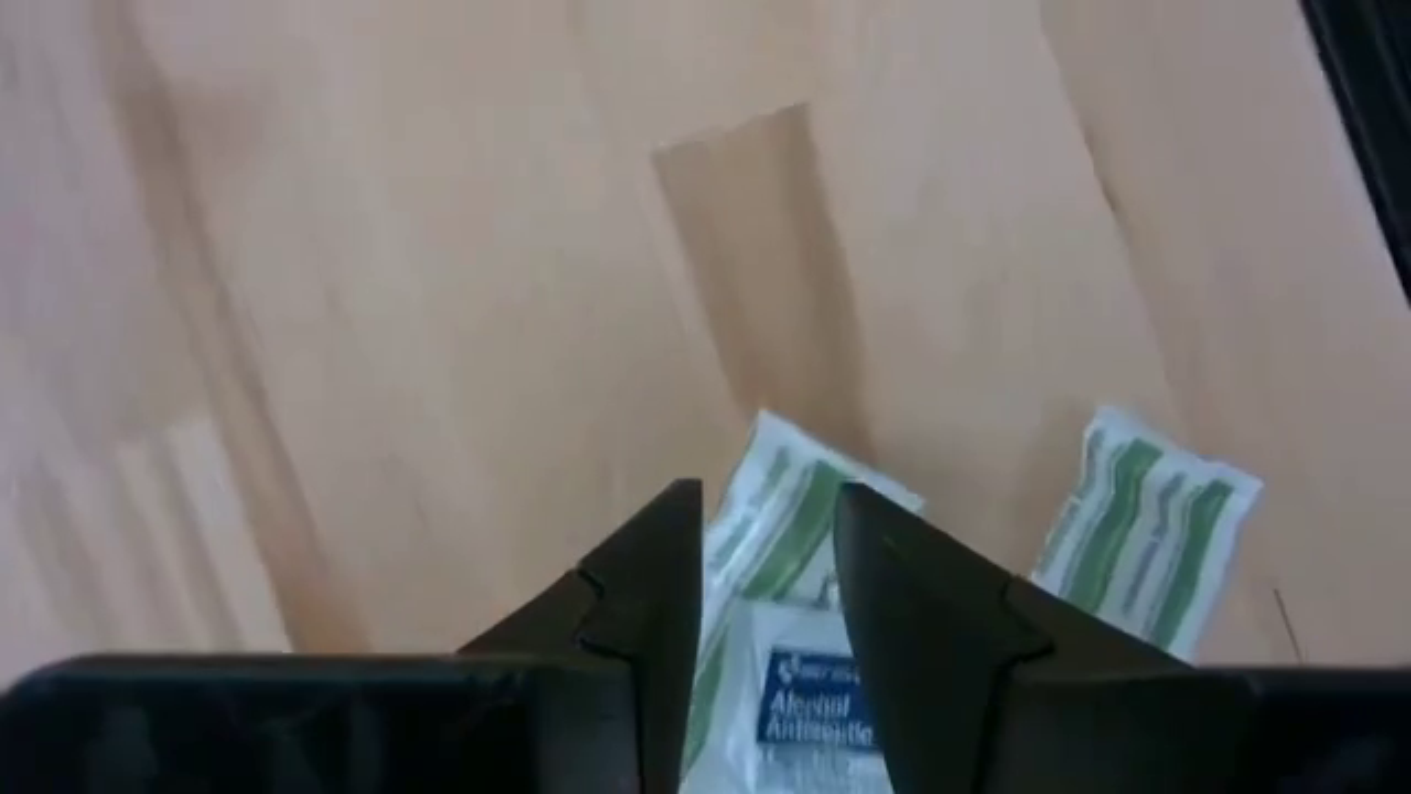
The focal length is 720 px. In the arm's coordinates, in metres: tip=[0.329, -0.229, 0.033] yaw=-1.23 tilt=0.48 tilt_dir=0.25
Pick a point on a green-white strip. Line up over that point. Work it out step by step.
Green-white strip: at (777, 490)
Going straight down, the gripper lands at: (758, 521)
Gap right in the image ≈ 0.003 m
Gap up in the image ≈ 0.005 m
Image right, in the arm's axes = (cos(yaw), sin(yaw)) = (cos(-1.23), sin(-1.23)) = (0.334, -0.942)
Image up, in the arm's axes = (-sin(yaw), cos(yaw)) = (0.942, 0.334)
Move = gap right × image right + gap up × image up = 0.003 × (0.334, -0.942) + 0.005 × (0.942, 0.334) = (0.006, -0.001) m
Target = tip + move = (0.329, -0.229) + (0.006, -0.001) = (0.335, -0.230) m
Length of the move = √(0.006² + (-0.001)²) = 0.006 m
Already lined up (within 0.02 m)? 0.006 < 0.02, so yes
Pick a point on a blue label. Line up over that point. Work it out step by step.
Blue label: at (810, 695)
Going straight down, the gripper lands at: (758, 521)
Gap right in the image ≈ 0.009 m
Gap up in the image ≈ -0.033 m
Image right, in the arm's axes = (cos(yaw), sin(yaw)) = (cos(-1.23), sin(-1.23)) = (0.334, -0.942)
Image up, in the arm's axes = (-sin(yaw), cos(yaw)) = (0.942, 0.334)
Move = gap right × image right + gap up × image up = 0.009 × (0.334, -0.942) + (-0.033) × (0.942, 0.334) = (-0.028, -0.019) m
Target = tip + move = (0.329, -0.229) + (-0.028, -0.019) = (0.301, -0.248) m
Length of the move = √((-0.028)² + (-0.019)²) = 0.034 m
Already lined up (within 0.02 m)? 0.034 ≥ 0.02, so no
